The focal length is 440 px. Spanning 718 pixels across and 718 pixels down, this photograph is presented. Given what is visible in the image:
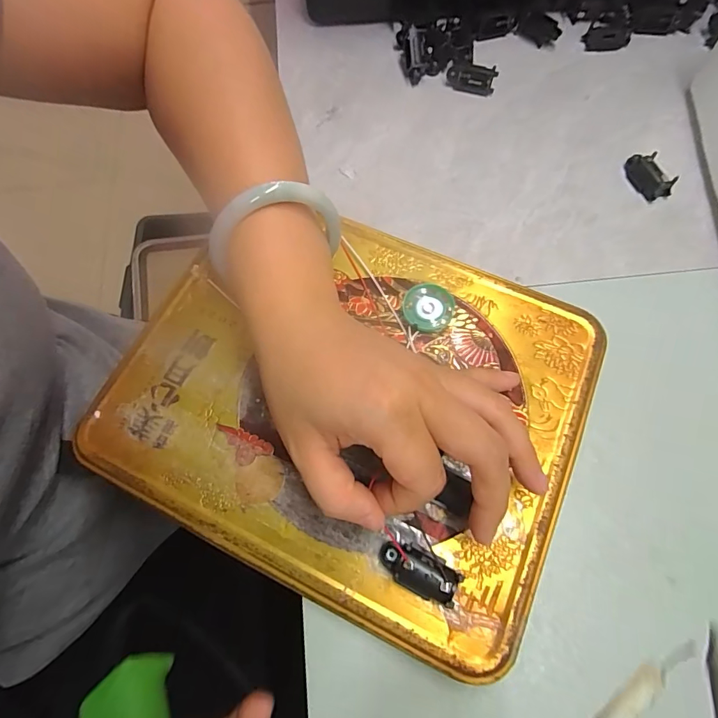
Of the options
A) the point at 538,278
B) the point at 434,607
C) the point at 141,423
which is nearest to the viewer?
the point at 434,607

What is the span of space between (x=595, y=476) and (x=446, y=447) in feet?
0.364

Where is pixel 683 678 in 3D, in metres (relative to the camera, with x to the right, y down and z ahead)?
(0.076, 0.075, 0.102)

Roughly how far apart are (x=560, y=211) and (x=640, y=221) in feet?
0.163

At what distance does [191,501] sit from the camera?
212 mm

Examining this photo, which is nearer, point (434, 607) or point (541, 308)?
point (434, 607)

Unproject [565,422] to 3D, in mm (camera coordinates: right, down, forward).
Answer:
(104, 32, 220)

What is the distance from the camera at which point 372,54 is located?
13.89 inches

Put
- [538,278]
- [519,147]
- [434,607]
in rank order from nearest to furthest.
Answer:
[434,607] → [538,278] → [519,147]

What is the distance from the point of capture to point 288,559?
200 mm

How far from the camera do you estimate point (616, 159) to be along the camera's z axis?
0.300m

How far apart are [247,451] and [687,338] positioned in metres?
0.252

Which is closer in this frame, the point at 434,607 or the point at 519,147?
the point at 434,607

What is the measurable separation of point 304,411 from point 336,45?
33.7 cm

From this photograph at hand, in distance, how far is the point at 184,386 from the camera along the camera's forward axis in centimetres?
23.6

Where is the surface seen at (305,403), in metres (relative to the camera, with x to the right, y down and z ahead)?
(-0.021, 0.018, 0.173)

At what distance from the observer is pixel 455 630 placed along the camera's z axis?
0.186 metres

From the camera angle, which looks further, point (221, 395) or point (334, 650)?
point (221, 395)

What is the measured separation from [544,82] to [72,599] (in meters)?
0.510

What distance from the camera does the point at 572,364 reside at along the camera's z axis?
0.763 feet

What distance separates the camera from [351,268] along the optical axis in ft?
0.848

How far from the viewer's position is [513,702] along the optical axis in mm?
186

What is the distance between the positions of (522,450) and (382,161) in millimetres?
221
